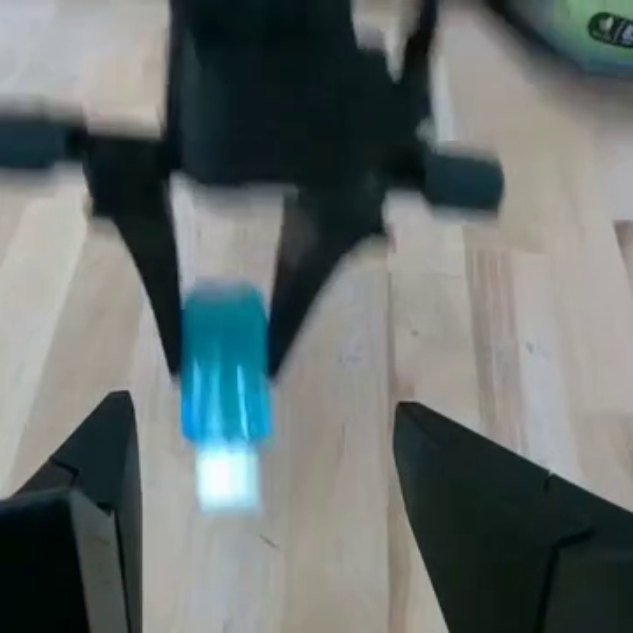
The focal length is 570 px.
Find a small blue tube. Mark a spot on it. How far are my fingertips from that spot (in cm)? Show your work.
Where the fingertips would meet: pixel (309, 421), depth ≈ 11.0 cm
Small blue tube: pixel (225, 385), depth ≈ 21.9 cm
Forward = object depth − fingertip depth = 21.9 − 11.0 = 10.9 cm
Right of the fingertips ≈ -2.2 cm
Down from the fingertips ≈ 0.5 cm
Total distance = √(forward² + right² + down²) = √(10.9² + (-2.2)² + 0.5²) = 11.1 cm
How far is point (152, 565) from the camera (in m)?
0.059
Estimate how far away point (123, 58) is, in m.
0.457
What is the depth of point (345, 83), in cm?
15.4
